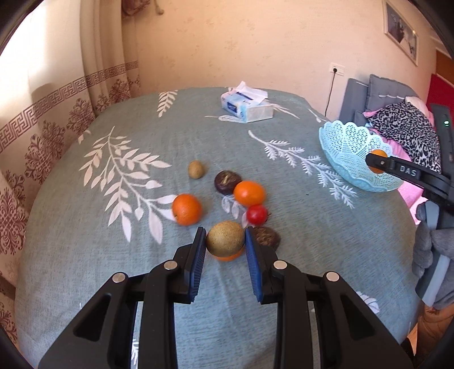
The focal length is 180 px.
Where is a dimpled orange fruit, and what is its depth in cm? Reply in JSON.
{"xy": [186, 209], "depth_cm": 19.7}
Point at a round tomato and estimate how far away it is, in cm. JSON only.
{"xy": [257, 214], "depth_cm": 20.9}
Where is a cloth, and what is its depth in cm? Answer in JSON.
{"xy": [113, 255], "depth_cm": 17.4}
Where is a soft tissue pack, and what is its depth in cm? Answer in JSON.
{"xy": [247, 106], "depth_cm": 38.2}
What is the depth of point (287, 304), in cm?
5.2
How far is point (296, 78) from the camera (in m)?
1.07
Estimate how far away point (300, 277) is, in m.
0.07
